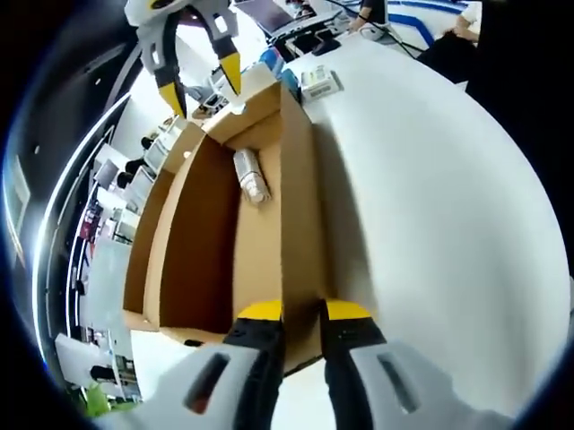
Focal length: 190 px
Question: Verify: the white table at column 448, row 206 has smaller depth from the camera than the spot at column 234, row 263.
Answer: Yes.

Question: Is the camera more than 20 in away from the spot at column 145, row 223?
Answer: No.

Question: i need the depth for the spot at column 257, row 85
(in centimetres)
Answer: About 26.0 cm.

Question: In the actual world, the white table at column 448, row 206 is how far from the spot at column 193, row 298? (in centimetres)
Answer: About 28.9 cm.

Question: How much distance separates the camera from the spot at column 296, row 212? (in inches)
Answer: About 5.6 in.

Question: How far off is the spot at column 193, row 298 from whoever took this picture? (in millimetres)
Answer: About 186 mm.

